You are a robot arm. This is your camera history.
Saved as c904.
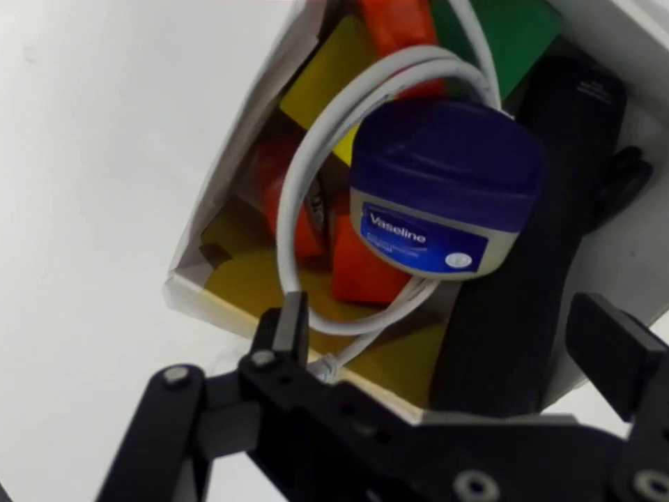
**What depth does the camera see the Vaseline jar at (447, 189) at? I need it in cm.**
About 16.5 cm

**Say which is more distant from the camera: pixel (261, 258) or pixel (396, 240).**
Pixel (261, 258)

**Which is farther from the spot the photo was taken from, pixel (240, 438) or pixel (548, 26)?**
Pixel (548, 26)

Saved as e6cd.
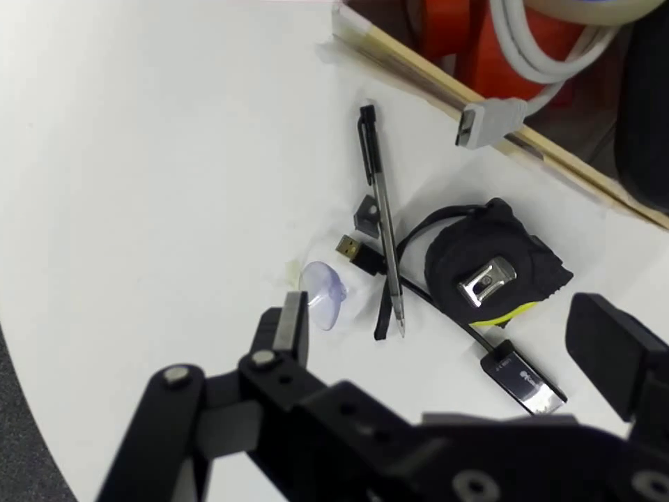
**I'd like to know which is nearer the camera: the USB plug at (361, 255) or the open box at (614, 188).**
The open box

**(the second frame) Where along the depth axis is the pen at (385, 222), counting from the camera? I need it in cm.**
About 29.5 cm

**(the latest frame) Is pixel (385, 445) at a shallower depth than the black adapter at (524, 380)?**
Yes

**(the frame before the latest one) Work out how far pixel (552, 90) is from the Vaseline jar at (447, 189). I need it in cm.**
About 9.9 cm

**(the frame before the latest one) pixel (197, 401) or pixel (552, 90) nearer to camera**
Pixel (197, 401)

